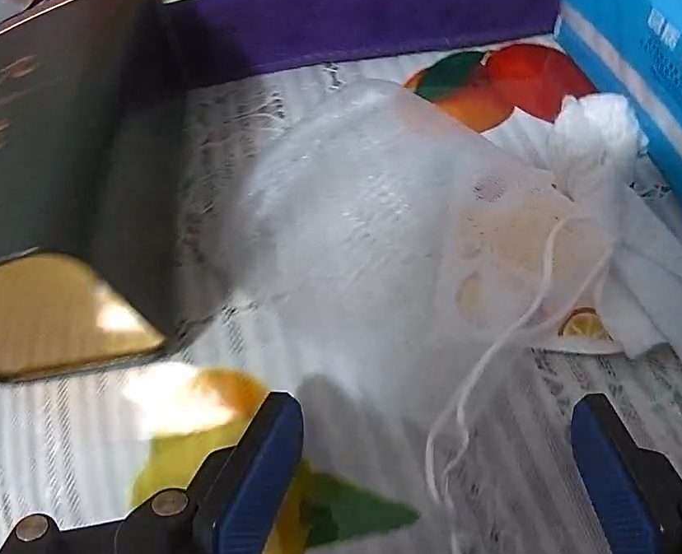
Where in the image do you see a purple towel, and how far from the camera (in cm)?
[364,6], 17.5 cm

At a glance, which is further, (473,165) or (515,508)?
(473,165)

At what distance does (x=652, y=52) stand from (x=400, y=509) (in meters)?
0.158

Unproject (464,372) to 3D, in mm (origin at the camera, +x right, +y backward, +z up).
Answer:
(32, -129, -25)

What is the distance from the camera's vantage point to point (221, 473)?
8.9 centimetres

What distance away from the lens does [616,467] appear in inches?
3.11

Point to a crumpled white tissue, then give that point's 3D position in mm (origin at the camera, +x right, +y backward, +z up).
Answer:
(603, 162), at (78, -135, 35)

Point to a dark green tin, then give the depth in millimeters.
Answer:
(35,195), 97 millimeters

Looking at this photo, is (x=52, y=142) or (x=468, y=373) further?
(x=468, y=373)

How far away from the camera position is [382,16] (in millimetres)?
178

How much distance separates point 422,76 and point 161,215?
111mm

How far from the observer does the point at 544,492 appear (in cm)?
11.0

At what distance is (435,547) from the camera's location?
108 mm

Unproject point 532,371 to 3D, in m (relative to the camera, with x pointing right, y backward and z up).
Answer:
(0.050, -0.126, -0.026)

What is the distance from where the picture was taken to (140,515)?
76mm

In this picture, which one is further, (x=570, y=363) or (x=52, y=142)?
(x=570, y=363)

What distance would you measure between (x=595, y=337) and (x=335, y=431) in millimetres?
76

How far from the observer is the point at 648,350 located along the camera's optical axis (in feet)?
0.401

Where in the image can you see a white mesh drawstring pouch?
(413, 203)

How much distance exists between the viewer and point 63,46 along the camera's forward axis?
0.125 m

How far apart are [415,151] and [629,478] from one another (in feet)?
0.411
